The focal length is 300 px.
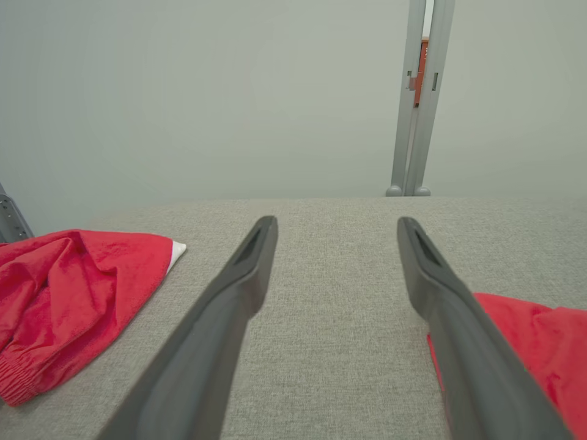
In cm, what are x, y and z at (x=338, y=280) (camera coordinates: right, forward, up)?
(4.2, 27.1, -5.5)

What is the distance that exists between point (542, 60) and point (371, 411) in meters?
0.719

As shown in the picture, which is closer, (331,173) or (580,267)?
(580,267)

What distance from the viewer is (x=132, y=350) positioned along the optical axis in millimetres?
235

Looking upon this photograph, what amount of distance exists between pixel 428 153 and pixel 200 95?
51.9 cm

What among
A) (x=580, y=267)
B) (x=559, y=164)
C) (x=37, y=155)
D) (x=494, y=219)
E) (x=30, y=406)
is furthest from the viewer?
(x=37, y=155)

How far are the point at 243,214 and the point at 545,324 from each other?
1.069 ft

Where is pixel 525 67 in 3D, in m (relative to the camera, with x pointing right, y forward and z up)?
(0.469, 0.536, 0.310)

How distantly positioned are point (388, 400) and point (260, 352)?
92mm

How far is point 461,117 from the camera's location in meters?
0.604

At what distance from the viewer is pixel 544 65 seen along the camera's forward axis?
528mm

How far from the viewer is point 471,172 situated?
666 millimetres

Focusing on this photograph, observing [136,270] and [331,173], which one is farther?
[331,173]

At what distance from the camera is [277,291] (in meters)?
0.267

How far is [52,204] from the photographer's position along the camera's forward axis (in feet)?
2.689

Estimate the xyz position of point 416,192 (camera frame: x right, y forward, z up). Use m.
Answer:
(0.306, 0.710, 0.068)

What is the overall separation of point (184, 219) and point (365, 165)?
446 millimetres

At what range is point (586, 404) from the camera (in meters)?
0.145

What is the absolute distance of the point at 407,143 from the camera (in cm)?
65.4

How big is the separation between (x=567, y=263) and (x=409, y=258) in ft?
0.960

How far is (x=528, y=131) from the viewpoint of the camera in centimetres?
60.1

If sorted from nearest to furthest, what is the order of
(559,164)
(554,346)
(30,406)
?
(554,346), (30,406), (559,164)

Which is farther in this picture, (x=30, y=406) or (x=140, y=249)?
(x=140, y=249)
